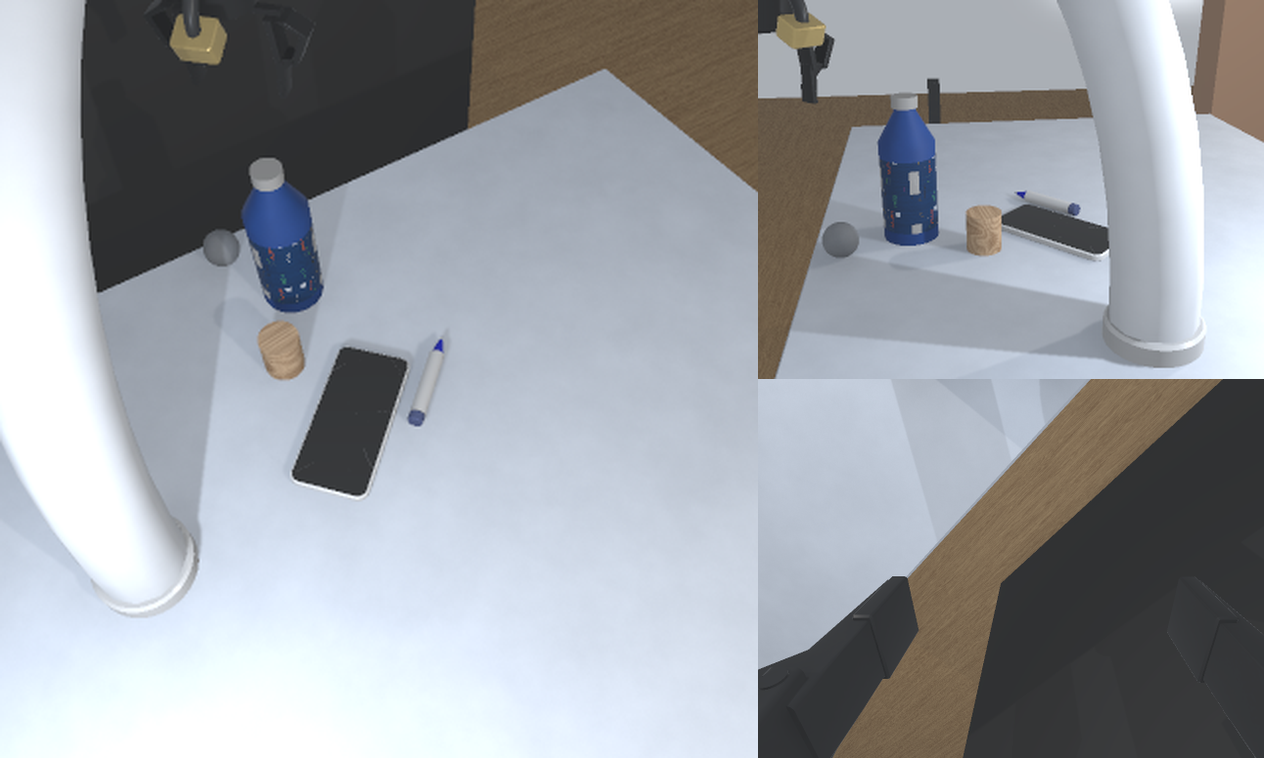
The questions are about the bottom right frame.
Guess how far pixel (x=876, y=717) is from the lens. approx. 164 cm
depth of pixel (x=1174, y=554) approx. 47 cm
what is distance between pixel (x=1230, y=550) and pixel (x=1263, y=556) approx. 5 cm
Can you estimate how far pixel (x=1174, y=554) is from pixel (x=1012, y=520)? approx. 66 cm
